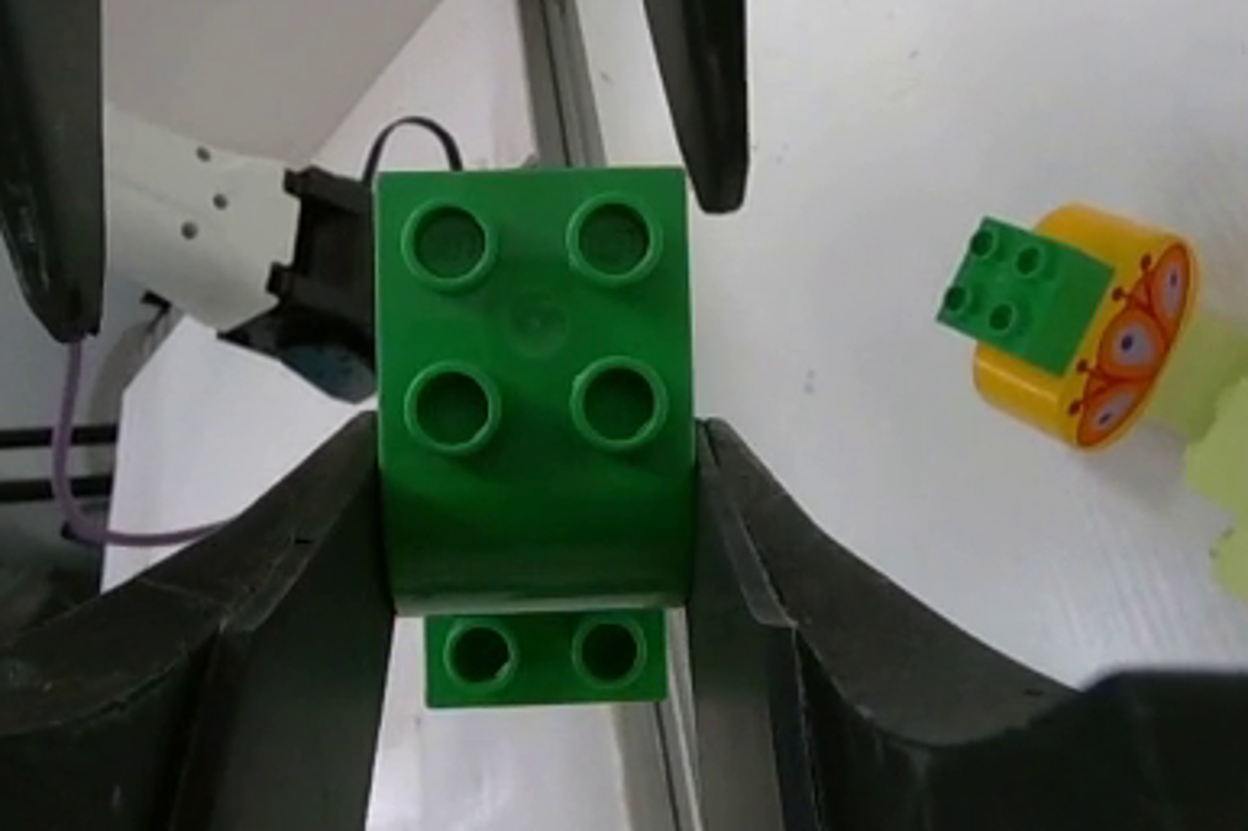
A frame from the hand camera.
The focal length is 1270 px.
1. Could you tell me the width of the green brick at (535, 286) (meters)? Digits only.
0.031
2. how long is the green brick at (535, 286)
I need it in meters. Digits only.
0.044
